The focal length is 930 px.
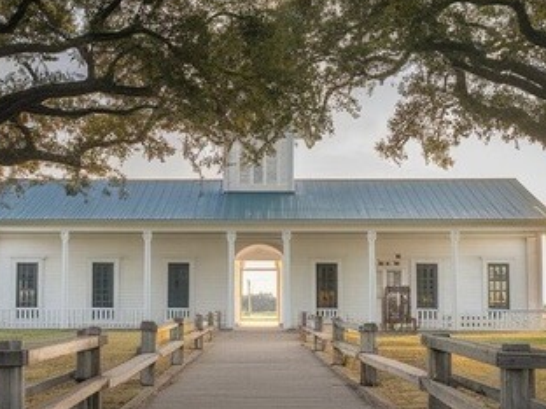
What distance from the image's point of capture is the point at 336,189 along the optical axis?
33.3 m

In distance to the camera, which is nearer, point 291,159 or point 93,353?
point 93,353

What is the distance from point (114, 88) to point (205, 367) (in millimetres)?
5506

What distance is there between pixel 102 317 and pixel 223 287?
4.20 m

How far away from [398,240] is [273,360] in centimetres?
1621

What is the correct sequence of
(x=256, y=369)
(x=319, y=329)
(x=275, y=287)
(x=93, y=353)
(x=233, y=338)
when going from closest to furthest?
1. (x=93, y=353)
2. (x=256, y=369)
3. (x=319, y=329)
4. (x=233, y=338)
5. (x=275, y=287)

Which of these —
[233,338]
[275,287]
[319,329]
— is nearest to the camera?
[319,329]

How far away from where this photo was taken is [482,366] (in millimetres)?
16177

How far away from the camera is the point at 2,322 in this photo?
3113 centimetres

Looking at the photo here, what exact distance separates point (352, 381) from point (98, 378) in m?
5.02

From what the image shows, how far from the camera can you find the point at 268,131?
1752 cm

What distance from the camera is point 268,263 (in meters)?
39.3

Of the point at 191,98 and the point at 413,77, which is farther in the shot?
the point at 413,77

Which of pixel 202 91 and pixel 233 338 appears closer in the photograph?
pixel 202 91

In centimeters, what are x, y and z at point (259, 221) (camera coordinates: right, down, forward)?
(-43, 53, 2996)

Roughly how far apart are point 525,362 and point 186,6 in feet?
39.3

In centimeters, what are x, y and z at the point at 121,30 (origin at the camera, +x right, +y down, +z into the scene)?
(-261, -300, 1585)

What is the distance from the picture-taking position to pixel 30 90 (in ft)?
56.9

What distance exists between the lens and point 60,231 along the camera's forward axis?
101ft

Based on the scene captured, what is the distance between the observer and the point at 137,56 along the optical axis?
55.5ft

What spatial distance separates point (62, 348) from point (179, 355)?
8676mm

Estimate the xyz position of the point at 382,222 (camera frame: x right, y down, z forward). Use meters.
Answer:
(3.54, 0.59, 30.08)

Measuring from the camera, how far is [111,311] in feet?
103
